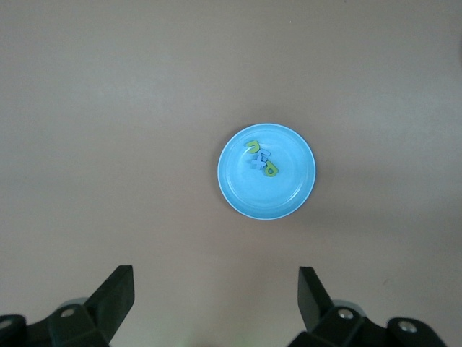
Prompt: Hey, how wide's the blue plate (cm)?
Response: Just about 20 centimetres.

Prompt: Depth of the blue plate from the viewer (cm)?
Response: Depth: 59 centimetres.

